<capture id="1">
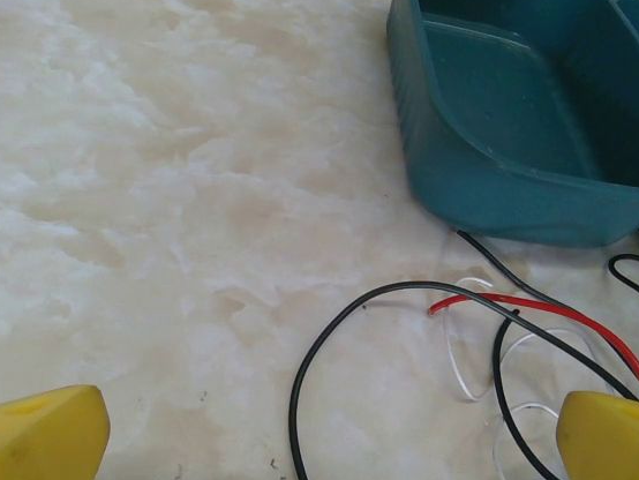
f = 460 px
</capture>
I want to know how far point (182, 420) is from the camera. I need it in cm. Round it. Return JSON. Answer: {"estimate_cm": 17}
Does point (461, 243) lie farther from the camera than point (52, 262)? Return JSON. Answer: {"estimate": true}
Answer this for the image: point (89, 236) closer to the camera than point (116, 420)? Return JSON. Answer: {"estimate": false}
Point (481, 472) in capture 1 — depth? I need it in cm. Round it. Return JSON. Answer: {"estimate_cm": 18}
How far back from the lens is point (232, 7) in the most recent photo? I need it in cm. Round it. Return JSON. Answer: {"estimate_cm": 33}
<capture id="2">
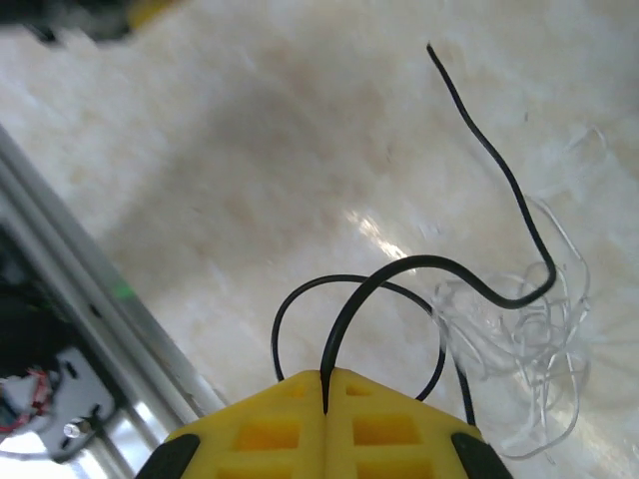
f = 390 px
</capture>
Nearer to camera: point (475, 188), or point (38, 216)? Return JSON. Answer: {"estimate": "point (475, 188)"}
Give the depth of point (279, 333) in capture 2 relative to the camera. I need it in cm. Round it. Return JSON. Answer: {"estimate_cm": 25}
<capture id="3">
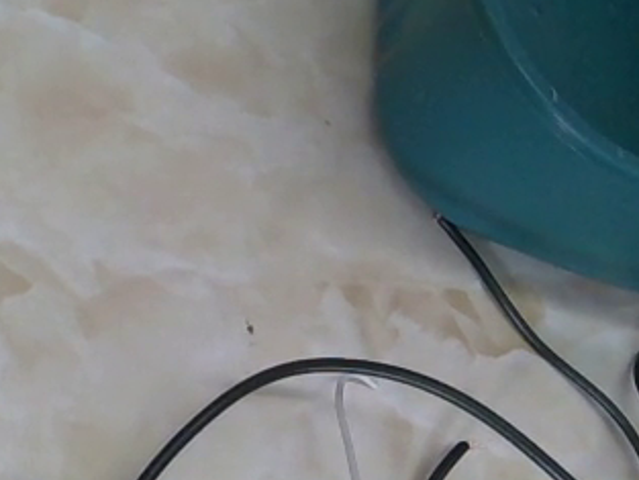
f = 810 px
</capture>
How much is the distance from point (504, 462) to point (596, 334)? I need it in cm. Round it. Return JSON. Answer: {"estimate_cm": 6}
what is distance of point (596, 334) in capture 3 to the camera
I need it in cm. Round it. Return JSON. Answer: {"estimate_cm": 27}
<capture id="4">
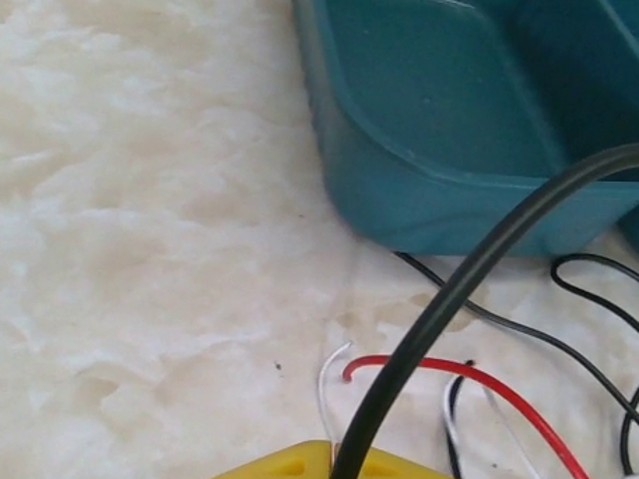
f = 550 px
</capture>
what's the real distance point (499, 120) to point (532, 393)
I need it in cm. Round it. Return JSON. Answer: {"estimate_cm": 16}
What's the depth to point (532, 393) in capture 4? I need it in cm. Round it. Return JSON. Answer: {"estimate_cm": 22}
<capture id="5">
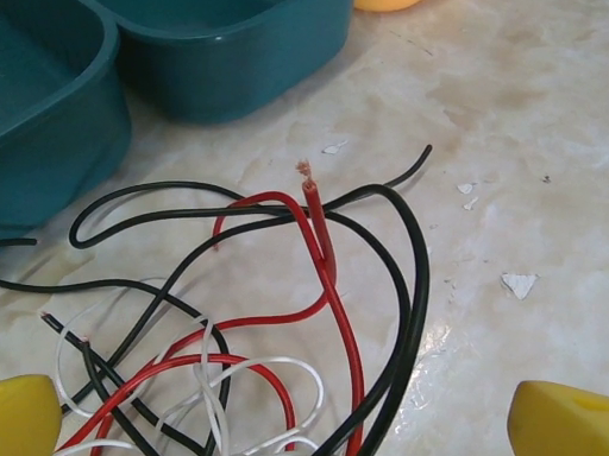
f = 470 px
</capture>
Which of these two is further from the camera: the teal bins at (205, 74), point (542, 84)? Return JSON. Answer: {"estimate": "point (542, 84)"}
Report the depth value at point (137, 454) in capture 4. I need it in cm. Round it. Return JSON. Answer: {"estimate_cm": 17}
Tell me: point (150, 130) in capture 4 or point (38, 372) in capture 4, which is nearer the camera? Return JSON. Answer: {"estimate": "point (38, 372) in capture 4"}
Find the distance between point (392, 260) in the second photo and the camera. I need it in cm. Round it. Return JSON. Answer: {"estimate_cm": 24}
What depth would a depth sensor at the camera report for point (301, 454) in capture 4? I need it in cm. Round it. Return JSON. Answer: {"estimate_cm": 8}
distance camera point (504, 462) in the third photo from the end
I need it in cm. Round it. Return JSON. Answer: {"estimate_cm": 23}
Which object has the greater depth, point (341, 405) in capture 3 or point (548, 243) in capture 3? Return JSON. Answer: {"estimate": "point (548, 243) in capture 3"}
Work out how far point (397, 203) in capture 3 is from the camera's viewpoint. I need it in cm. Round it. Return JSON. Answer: {"estimate_cm": 25}
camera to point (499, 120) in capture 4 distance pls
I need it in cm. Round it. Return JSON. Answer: {"estimate_cm": 32}
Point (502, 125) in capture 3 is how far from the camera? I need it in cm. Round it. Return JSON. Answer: {"estimate_cm": 20}
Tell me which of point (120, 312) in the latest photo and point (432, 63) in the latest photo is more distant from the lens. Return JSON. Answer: {"estimate": "point (432, 63) in the latest photo"}
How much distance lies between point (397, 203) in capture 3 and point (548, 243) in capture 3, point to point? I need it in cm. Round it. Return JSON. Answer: {"estimate_cm": 4}
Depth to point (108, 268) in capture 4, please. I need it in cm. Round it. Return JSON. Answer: {"estimate_cm": 21}
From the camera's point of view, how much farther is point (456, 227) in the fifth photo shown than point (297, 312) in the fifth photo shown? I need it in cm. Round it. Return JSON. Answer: {"estimate_cm": 3}
